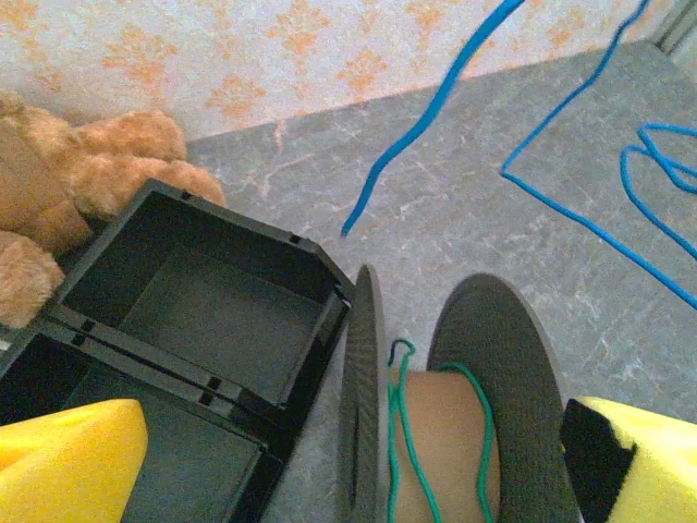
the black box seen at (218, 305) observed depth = 361 millimetres.
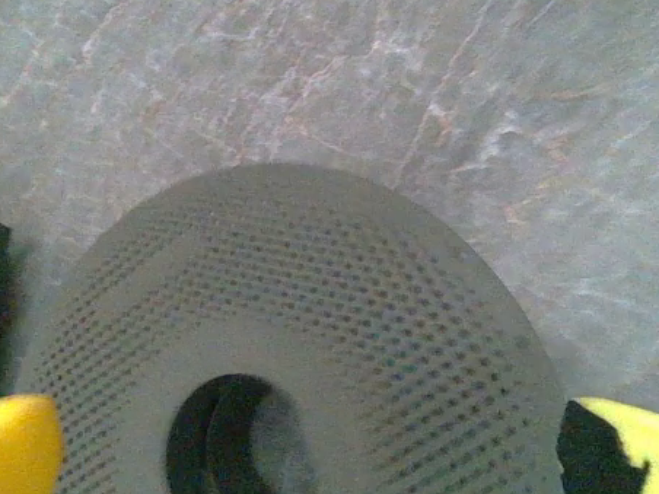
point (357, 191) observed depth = 190 millimetres.
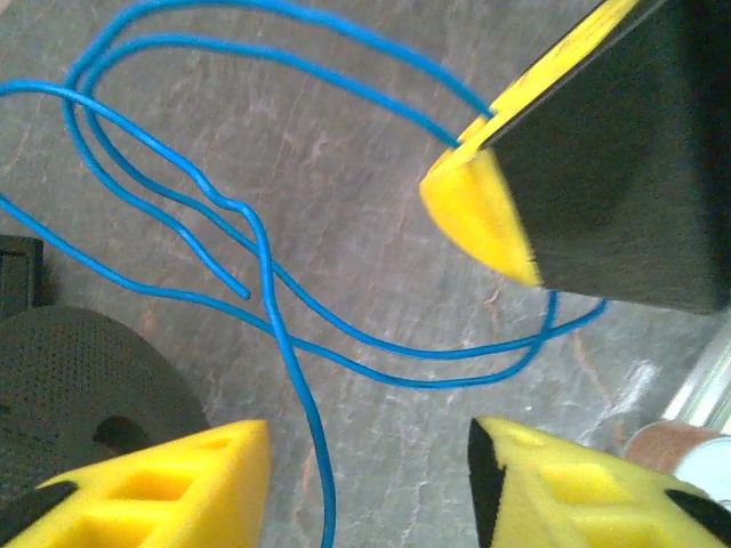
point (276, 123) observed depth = 394 millimetres.
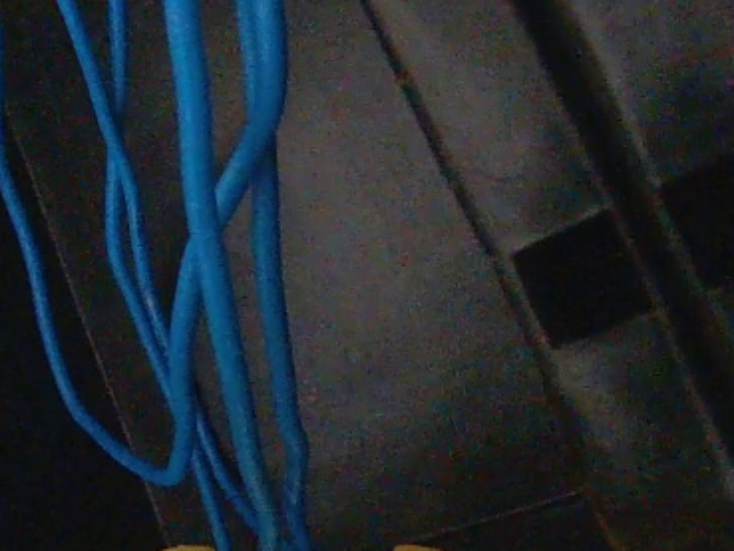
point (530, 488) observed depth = 130 millimetres.
